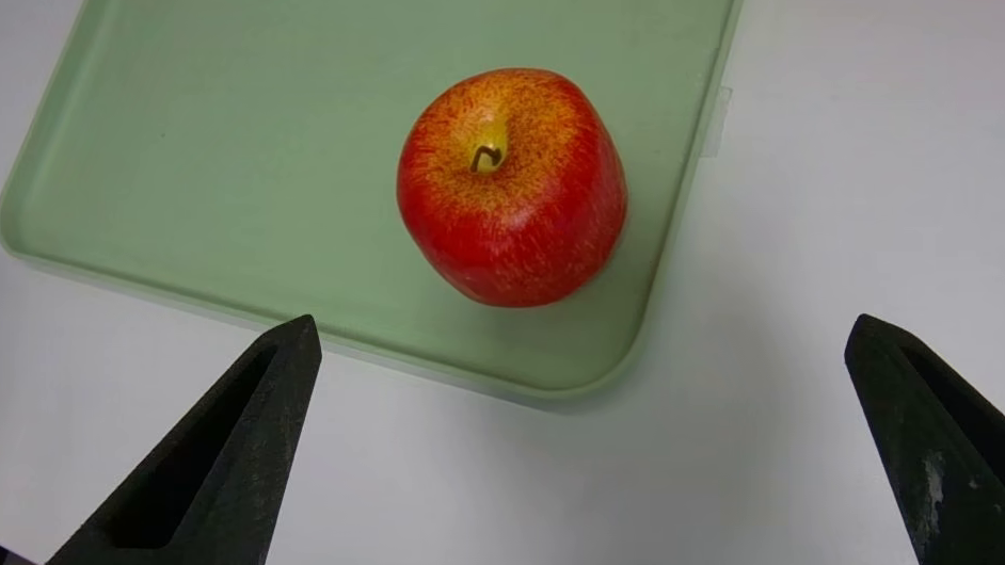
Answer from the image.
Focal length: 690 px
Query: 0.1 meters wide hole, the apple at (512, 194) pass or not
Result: yes
